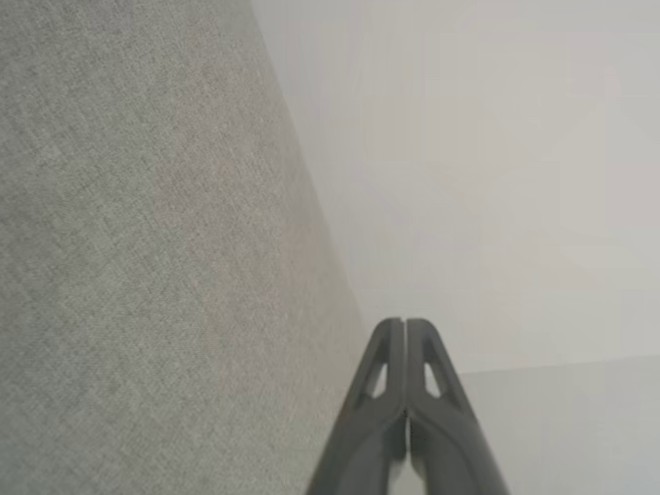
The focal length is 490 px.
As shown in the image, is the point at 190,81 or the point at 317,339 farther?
the point at 317,339

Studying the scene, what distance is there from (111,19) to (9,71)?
0.198 ft

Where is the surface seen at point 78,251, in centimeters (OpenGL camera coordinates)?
(-8.3, -0.1, -17.9)

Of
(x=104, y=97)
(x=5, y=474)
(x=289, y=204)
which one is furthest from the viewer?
(x=289, y=204)

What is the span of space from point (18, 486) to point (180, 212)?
0.389 feet

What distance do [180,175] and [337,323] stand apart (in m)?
0.208

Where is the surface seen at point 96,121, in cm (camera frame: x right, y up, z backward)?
(-8.4, 4.6, -19.5)

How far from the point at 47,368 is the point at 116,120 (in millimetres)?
96

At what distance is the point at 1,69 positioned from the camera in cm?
16.3

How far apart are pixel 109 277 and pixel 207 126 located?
10.6 cm

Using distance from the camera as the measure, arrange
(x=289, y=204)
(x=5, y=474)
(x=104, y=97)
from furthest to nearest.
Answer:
(x=289, y=204), (x=104, y=97), (x=5, y=474)

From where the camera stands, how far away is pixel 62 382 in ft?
0.546

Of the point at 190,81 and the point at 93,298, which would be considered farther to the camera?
the point at 190,81

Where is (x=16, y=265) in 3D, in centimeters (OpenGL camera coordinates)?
(-9.1, -0.5, -15.9)

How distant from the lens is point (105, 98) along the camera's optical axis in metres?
0.202

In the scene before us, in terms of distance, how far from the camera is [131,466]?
7.34 inches

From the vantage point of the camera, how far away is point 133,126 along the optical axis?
0.214 meters

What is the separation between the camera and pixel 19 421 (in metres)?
0.153

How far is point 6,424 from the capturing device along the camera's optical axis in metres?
0.149

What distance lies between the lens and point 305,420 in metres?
0.318

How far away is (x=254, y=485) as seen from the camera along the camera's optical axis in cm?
25.5

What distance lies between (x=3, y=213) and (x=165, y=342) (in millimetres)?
76

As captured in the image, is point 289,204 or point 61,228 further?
point 289,204
